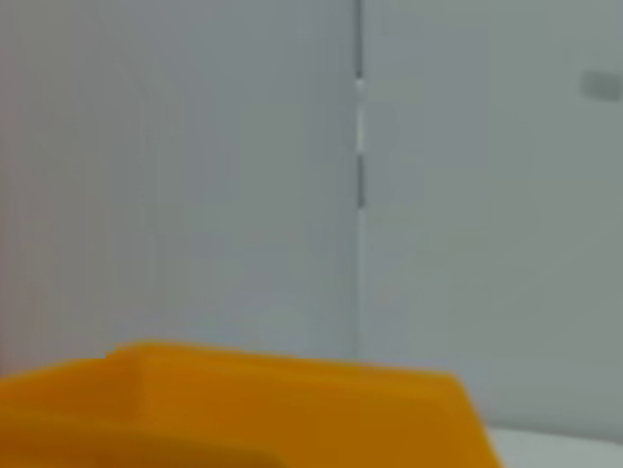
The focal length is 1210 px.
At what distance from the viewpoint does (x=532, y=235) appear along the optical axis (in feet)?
2.897

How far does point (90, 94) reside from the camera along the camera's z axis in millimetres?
670

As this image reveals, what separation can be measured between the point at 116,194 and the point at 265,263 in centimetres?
16.5

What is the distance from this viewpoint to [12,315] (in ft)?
2.060

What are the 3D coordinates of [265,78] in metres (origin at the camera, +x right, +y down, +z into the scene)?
(-0.031, -0.105, 0.819)

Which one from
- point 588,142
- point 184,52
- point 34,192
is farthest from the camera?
point 588,142

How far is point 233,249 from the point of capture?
79.7cm

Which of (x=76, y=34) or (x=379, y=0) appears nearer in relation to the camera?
(x=76, y=34)

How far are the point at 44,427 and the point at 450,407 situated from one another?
17.0cm

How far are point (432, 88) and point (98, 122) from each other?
0.311 meters

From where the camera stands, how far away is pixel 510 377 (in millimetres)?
900

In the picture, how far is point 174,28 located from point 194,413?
250 millimetres

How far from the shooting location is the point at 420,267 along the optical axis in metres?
0.922

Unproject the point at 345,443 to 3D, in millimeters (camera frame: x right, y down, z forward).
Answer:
(15, 95, 553)

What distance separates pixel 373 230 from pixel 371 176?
0.042 metres

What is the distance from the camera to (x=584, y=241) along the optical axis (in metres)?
0.867

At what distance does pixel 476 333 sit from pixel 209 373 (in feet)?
1.180

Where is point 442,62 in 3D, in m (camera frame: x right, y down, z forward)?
(0.098, -0.128, 0.897)

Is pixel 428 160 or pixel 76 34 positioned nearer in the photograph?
pixel 76 34

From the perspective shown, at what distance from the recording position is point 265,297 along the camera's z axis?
83.3cm

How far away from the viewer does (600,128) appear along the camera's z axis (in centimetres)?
85.4

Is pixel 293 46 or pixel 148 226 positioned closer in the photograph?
pixel 148 226

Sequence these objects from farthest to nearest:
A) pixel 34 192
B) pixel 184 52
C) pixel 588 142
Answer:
pixel 588 142, pixel 184 52, pixel 34 192
